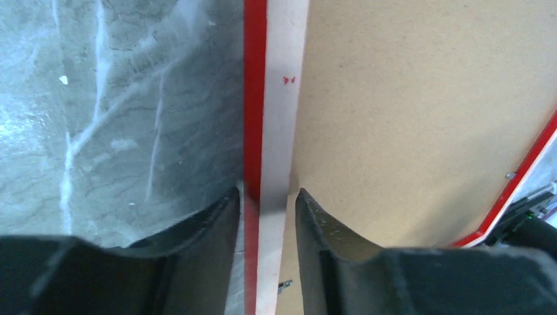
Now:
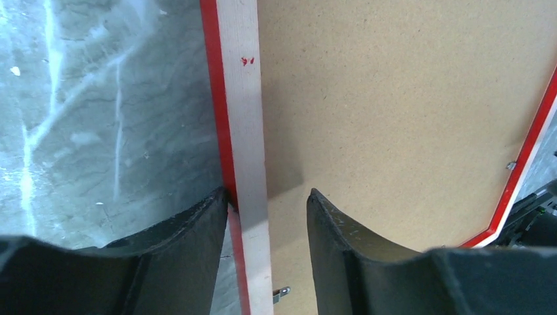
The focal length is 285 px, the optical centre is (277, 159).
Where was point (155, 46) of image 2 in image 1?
[200, 57]
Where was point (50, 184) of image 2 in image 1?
[88, 186]
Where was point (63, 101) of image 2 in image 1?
[106, 109]
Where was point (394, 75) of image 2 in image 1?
[422, 90]
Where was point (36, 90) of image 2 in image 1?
[82, 98]
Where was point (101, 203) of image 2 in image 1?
[133, 204]
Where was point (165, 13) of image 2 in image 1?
[214, 24]
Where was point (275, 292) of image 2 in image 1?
[280, 284]
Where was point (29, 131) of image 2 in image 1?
[72, 137]
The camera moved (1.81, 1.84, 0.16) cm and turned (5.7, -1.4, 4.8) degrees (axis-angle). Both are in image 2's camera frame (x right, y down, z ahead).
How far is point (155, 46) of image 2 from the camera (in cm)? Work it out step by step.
In image 1: (200, 57)
Lens distortion: small
With the camera's turn undone = (200, 57) rotated by (-5.7, 1.4, -4.8) degrees = (203, 95)
Shift in y = 95 - 46 = 49 px
Pixels from centre = 95 - 159 = -64 px
Depth = (focal length · move down - pixels from centre · move ahead) / shift = (285 · 1.84 - (-64) · 0.16) / 49 = (524.4 - (-10.24)) / 49 = 534.64 / 49 = 10.9 cm
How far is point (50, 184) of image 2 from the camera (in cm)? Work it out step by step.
In image 1: (88, 186)
Lens distortion: small
With the camera's turn undone = (88, 186) rotated by (-5.7, 1.4, -4.8) degrees = (99, 230)
Shift in x = 99 - 50 = 49 px
Pixels from centre = 99 - 277 = -178 px
Depth = (focal length · move right - pixels from centre · move ahead) / shift = (285 · 1.81 - (-178) · 0.16) / 49 = (515.85 - (-28.48)) / 49 = 544.33 / 49 = 11.1 cm
